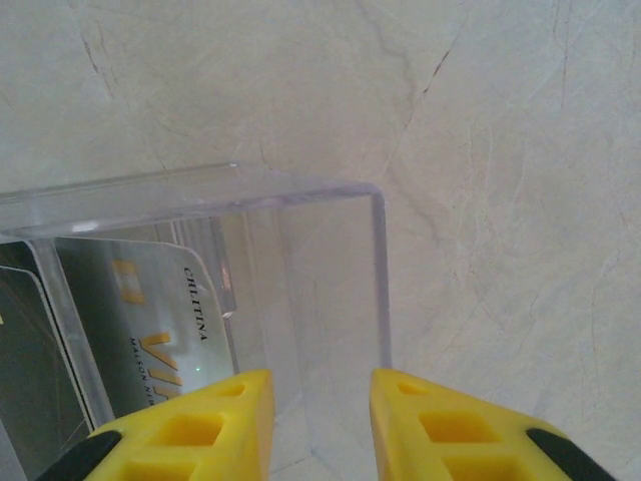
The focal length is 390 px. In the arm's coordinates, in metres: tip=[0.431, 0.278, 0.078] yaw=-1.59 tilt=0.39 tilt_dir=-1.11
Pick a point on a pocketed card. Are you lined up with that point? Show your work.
Pocketed card: at (143, 295)
Spot straight below the gripper: (267, 296)
Gap right in the picture ≈ -0.039 m
Gap up in the picture ≈ 0.013 m
Picture right, in the arm's axes = (cos(yaw), sin(yaw)) = (cos(-1.59), sin(-1.59)) = (-0.019, -1.000)
Picture up, in the arm's axes = (-sin(yaw), cos(yaw)) = (1.000, -0.019)
Move = gap right × picture right + gap up × picture up = -0.039 × (-0.019, -1.000) + 0.013 × (1.000, -0.019) = (0.014, 0.039) m
Target = tip + move = (0.431, 0.278) + (0.014, 0.039) = (0.445, 0.317) m
Length of the move = √(0.014² + 0.039²) = 0.041 m
Lined up (within 0.02 m)? 0.041 ≥ 0.02, so no
